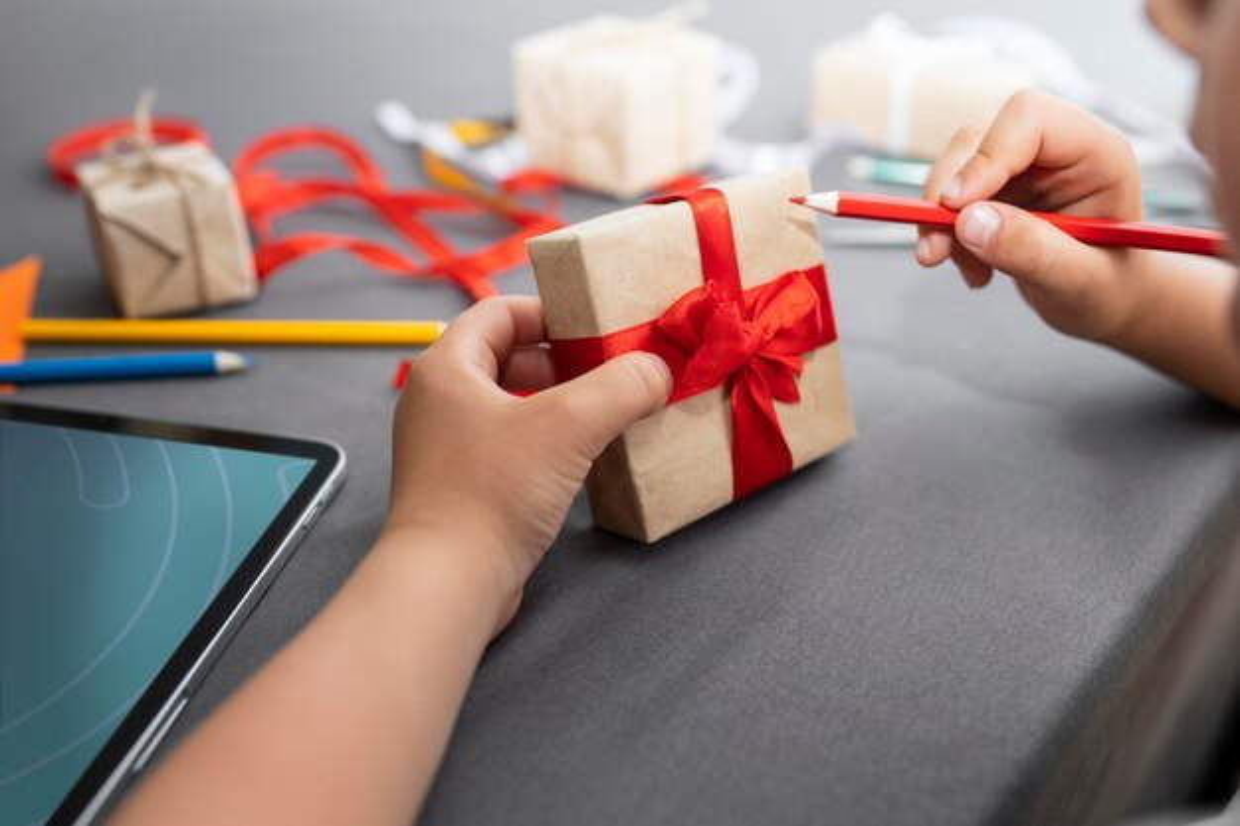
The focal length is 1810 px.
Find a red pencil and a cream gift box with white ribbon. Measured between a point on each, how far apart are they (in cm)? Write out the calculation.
Red pencil: pixel (1070, 224), depth ≈ 51.7 cm
Cream gift box with white ribbon: pixel (910, 88), depth ≈ 74.0 cm
Difference across the image ≈ 8.0 cm
Depth difference = 74.0 − 51.7 = 22.3 cm
Distance = √(difference across the image² + depth difference²) = √(8.0² + 22.3²) = 23.7 cm
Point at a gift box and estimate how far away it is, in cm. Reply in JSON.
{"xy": [710, 341], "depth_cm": 48.5}
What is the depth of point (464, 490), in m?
0.462
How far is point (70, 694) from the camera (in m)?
0.465
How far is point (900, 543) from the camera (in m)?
0.501
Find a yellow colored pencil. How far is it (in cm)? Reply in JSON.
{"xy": [222, 331], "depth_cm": 61.6}
